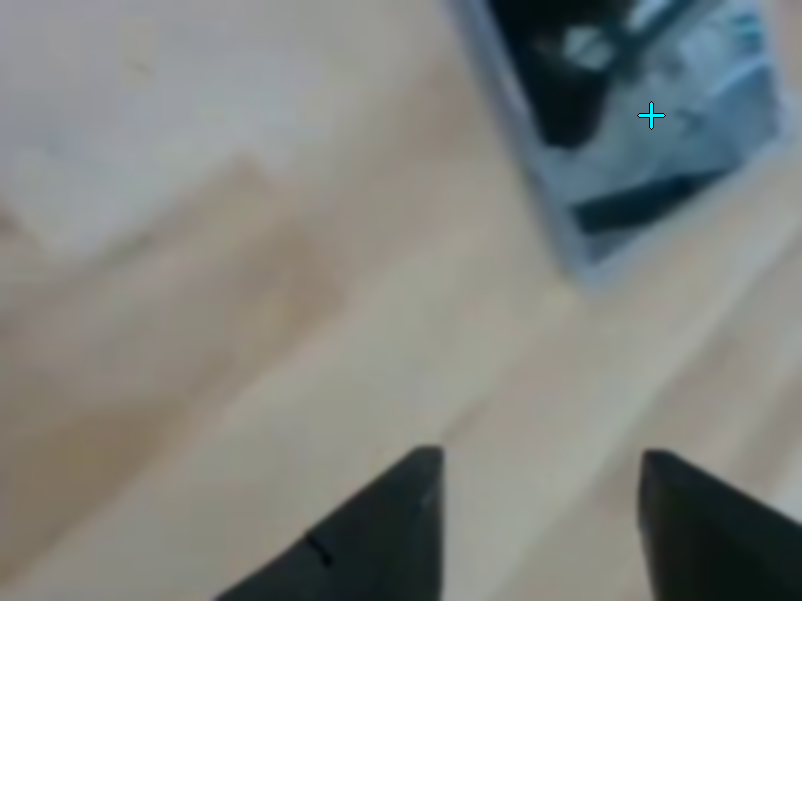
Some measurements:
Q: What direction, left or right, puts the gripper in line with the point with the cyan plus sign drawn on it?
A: Right.
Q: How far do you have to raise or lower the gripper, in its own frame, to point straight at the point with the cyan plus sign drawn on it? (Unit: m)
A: Up 0.048 meters.
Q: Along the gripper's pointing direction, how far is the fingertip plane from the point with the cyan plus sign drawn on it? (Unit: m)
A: 0.164 meters.
